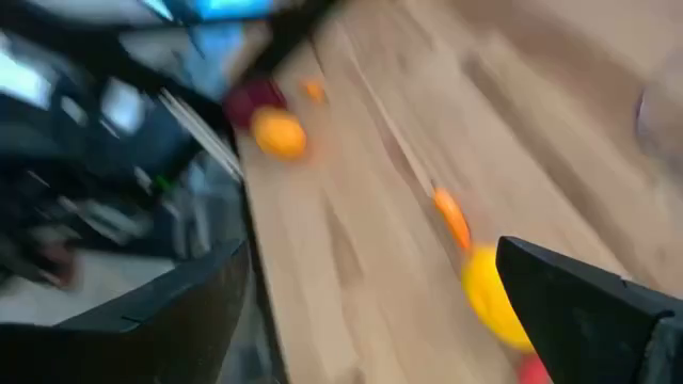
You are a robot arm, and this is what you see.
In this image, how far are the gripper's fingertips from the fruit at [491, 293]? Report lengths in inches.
5.6 inches
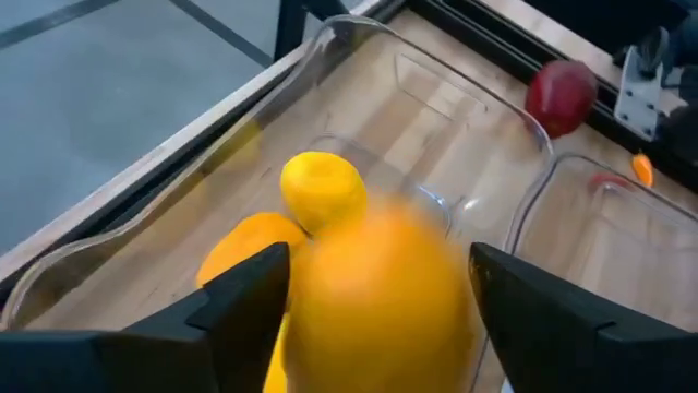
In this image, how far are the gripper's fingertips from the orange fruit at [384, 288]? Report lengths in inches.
0.7 inches
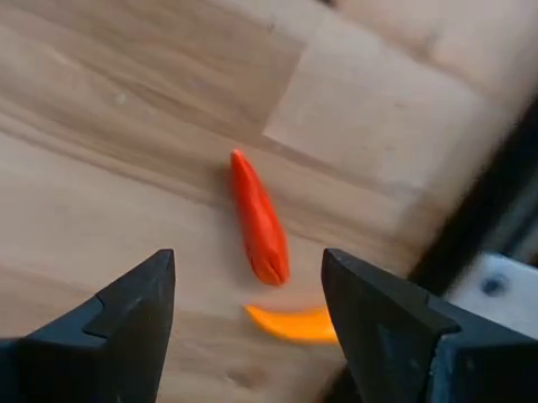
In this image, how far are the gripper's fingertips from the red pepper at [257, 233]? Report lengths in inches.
1.4 inches
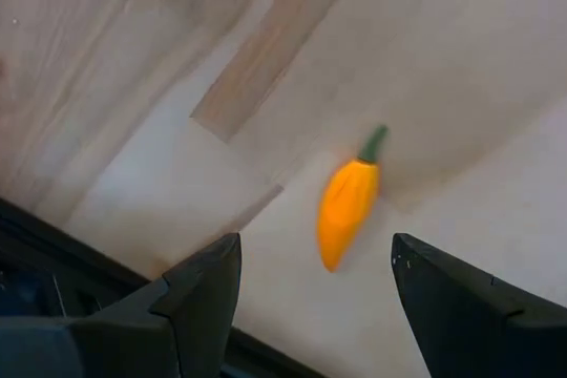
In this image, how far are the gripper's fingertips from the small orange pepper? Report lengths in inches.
1.0 inches
